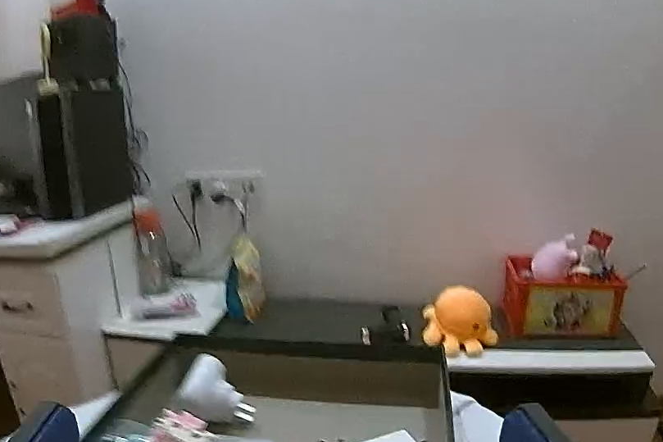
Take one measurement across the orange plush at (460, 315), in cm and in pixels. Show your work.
Physical span ~ 15.3 cm
Edges: (460, 286), (460, 348)
Span in pixels = 348 - 286 = 62 px
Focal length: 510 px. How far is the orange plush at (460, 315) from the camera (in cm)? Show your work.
Distance from the camera = focal length * physical span / span in pixels = 510 * 15.3 / 62 = 125.9 cm
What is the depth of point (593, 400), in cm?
106.7
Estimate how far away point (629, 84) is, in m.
1.137
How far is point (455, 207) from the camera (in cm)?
137.7
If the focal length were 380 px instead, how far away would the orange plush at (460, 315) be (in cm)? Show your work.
Distance from the camera = focal length * physical span / span in pixels = 380 * 15.3 / 62 = 93.8 cm
